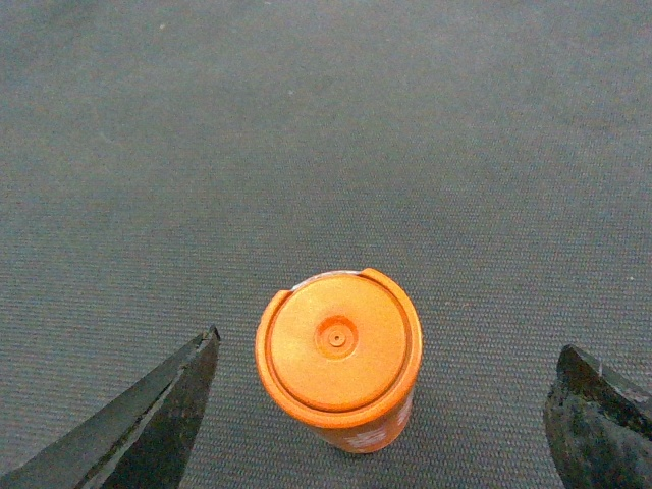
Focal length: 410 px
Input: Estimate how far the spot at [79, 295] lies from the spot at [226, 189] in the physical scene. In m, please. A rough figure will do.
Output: about 0.10 metres
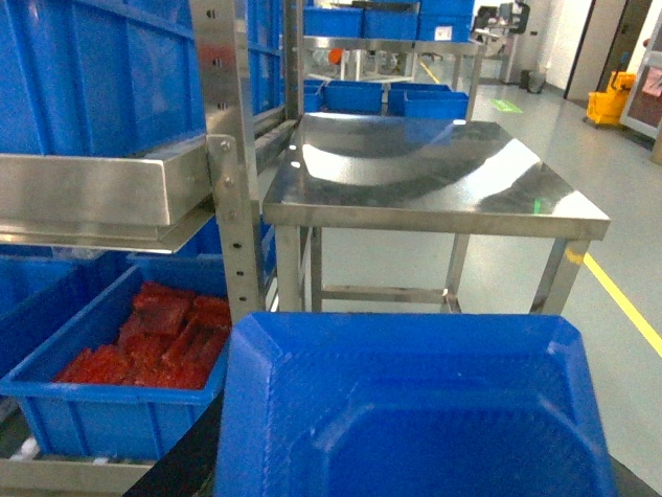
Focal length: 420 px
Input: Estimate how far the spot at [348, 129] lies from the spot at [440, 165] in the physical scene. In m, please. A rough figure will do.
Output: about 0.32 metres
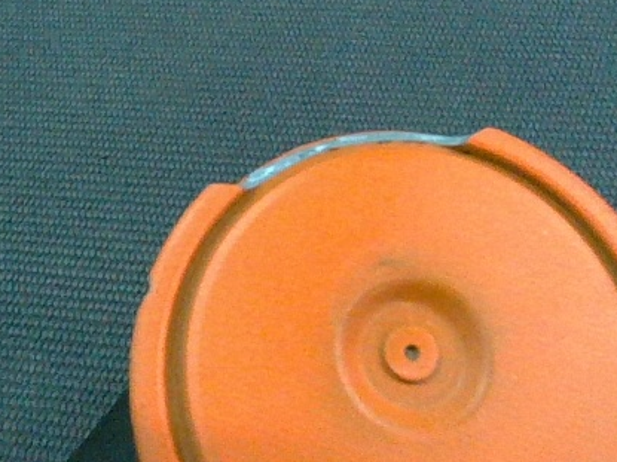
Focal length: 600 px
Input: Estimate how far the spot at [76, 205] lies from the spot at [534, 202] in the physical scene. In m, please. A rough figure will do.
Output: about 0.10 metres
